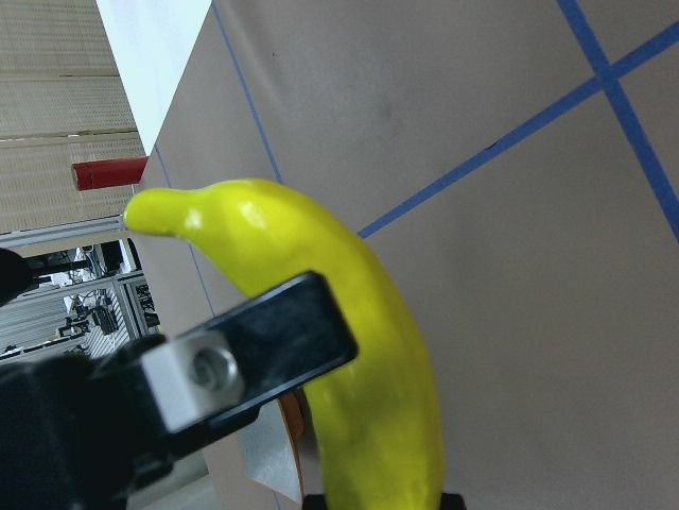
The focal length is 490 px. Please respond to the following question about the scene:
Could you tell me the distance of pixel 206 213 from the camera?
0.493ft

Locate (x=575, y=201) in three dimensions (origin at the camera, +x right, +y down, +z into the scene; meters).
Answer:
(0.162, -0.036, 0.336)

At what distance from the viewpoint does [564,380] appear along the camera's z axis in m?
0.371

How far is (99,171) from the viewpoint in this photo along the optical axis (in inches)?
45.94

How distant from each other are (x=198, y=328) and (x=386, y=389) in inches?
2.24

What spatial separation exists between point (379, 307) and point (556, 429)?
1.066ft

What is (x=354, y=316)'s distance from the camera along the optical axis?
5.27 inches

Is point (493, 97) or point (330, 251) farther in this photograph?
point (493, 97)

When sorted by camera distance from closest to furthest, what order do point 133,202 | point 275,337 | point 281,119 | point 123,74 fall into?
point 275,337
point 133,202
point 281,119
point 123,74

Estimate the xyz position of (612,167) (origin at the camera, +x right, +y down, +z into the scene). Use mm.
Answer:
(174, -55, 312)

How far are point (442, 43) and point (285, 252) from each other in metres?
0.321

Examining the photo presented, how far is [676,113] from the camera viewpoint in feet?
0.911

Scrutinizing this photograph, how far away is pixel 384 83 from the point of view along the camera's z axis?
0.454m

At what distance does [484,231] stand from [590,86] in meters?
0.133

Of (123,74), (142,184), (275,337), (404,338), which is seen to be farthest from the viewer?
(123,74)

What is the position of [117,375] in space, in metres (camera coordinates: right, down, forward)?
(-0.044, 0.024, 0.097)

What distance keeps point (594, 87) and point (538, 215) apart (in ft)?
0.306

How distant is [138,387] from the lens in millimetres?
96

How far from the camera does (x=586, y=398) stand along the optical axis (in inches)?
14.22

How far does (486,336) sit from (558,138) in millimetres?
176

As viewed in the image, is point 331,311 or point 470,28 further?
point 470,28

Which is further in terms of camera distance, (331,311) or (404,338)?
(404,338)

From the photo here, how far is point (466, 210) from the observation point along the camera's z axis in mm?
412
